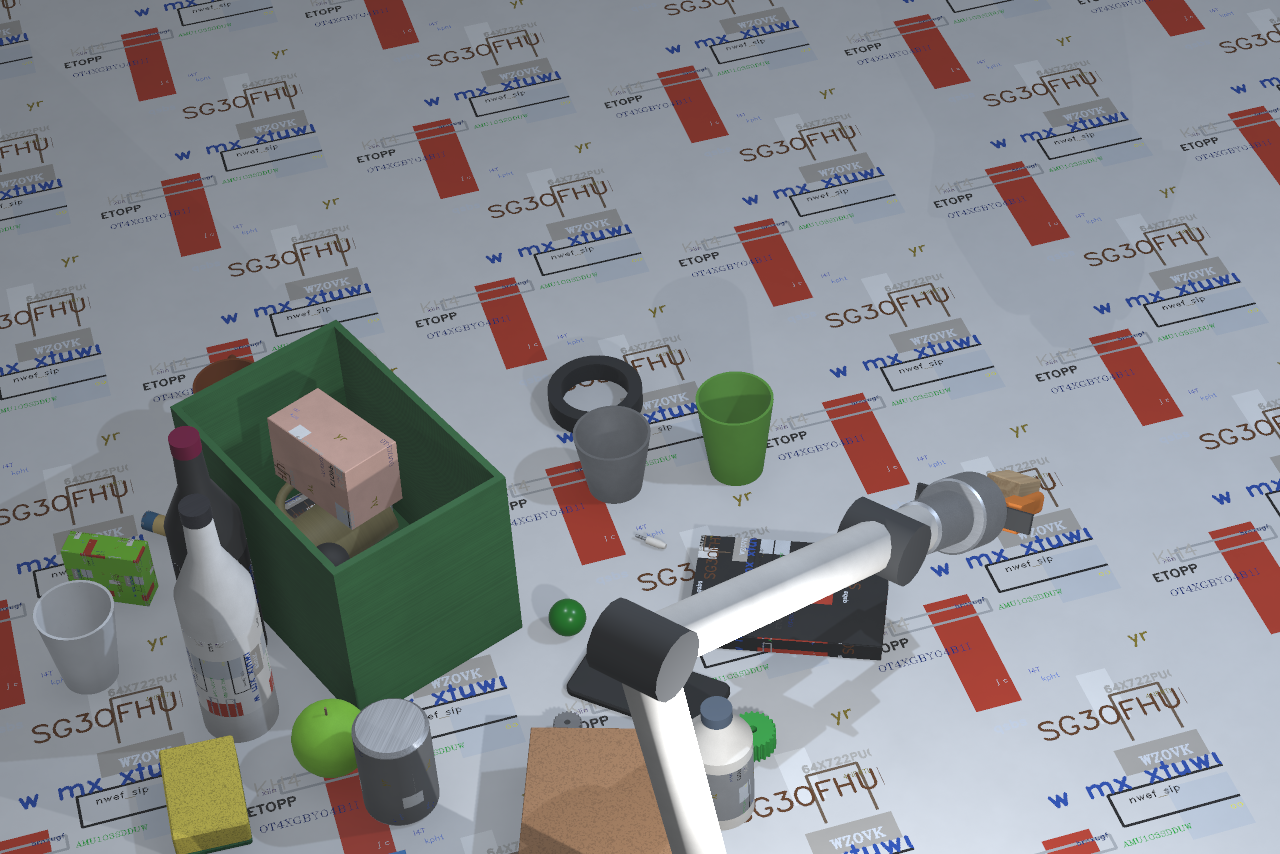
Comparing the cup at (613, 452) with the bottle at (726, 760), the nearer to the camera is the bottle.
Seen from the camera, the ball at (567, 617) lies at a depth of 282 centimetres.
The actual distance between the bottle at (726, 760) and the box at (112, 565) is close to 70 centimetres.
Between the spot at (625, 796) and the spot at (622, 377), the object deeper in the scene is the spot at (622, 377).
